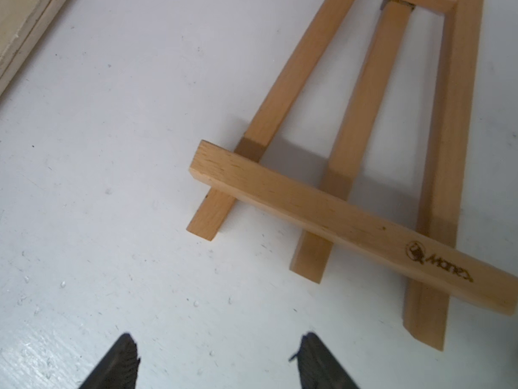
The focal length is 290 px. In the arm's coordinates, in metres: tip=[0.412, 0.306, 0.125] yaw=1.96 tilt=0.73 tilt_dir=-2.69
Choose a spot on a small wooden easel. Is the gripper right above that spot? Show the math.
Small wooden easel: at (363, 216)
Spot straight below the gripper: (227, 306)
Offset right in the image: about 0.078 m
Offset up in the image: about 0.051 m
Image right, in the arm's axes = (cos(yaw), sin(yaw)) = (cos(1.96), sin(1.96)) = (-0.379, 0.925)
Image up, in the arm's axes = (-sin(yaw), cos(yaw)) = (-0.925, -0.379)
Move = offset right * image right + offset up * image up = 0.078 * (-0.379, 0.925) + 0.051 * (-0.925, -0.379) = (-0.077, 0.053) m
Goal = tip + move = (0.412, 0.306) + (-0.077, 0.053) = (0.335, 0.359) m
Distance to move = sqrt((-0.077)^2 + 0.053^2) = 0.093 m
Lined up (within 0.02 m)? 0.093 >= 0.02, so no
